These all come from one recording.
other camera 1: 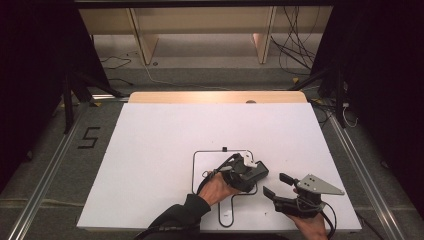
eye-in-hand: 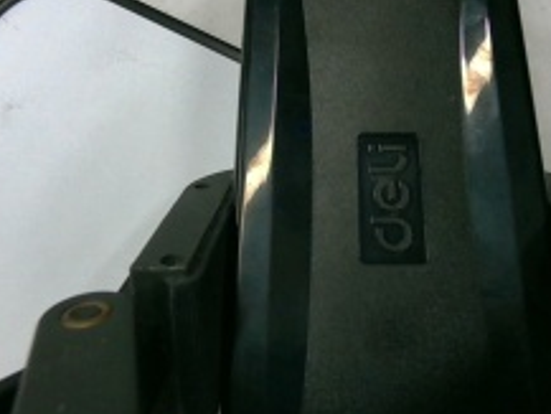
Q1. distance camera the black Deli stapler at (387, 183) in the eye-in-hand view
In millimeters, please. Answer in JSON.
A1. {"value_mm": 79}

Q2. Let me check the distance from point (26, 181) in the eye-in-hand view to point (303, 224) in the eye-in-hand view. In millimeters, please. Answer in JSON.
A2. {"value_mm": 76}

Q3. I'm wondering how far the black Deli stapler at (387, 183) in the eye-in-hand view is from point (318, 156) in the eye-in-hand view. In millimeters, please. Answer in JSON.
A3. {"value_mm": 11}

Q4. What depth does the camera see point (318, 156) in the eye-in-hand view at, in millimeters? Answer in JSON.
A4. {"value_mm": 81}

